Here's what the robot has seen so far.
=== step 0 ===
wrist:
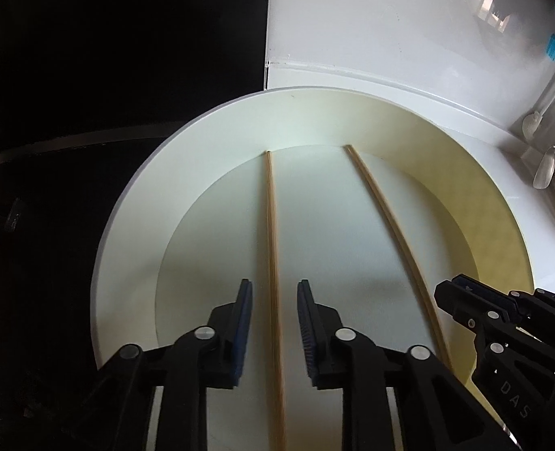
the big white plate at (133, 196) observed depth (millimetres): 116
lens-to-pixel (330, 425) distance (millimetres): 114
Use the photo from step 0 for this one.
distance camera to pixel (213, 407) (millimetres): 116
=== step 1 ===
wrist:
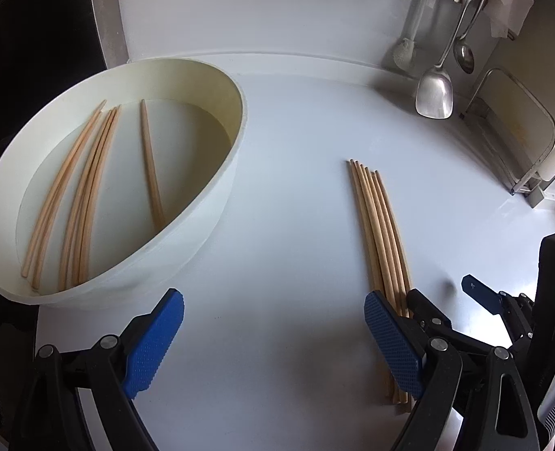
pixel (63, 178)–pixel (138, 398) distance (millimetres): 218
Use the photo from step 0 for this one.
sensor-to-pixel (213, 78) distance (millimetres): 191
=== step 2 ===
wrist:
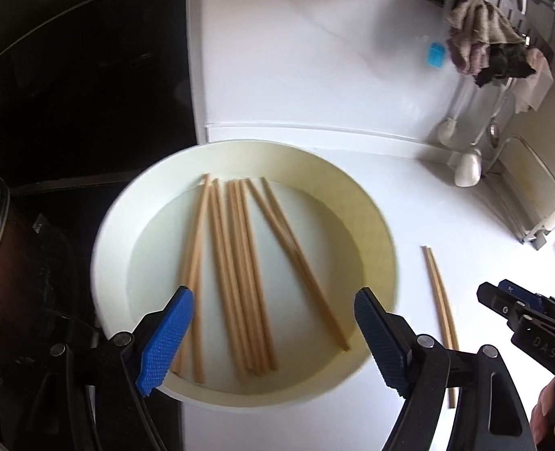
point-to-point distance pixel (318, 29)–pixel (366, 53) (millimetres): 86
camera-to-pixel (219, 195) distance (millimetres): 299
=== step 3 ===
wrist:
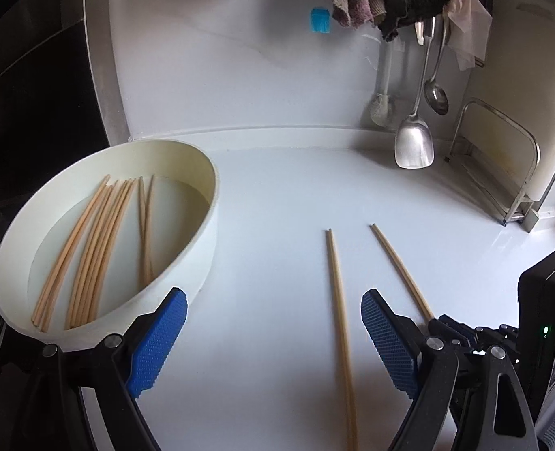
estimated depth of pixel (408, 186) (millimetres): 367
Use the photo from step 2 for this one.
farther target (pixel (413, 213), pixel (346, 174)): pixel (413, 213)
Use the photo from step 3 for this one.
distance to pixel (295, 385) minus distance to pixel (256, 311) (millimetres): -48
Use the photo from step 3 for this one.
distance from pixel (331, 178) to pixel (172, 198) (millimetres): 230
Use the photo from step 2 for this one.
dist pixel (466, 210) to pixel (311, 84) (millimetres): 374
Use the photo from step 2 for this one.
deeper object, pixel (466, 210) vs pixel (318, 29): pixel (466, 210)
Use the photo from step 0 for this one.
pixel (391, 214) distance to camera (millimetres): 182
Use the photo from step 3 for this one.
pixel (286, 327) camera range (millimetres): 201
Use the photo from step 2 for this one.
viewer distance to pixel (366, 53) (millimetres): 303
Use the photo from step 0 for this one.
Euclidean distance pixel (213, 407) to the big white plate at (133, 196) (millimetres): 130
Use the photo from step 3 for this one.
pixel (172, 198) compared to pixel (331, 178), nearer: pixel (172, 198)
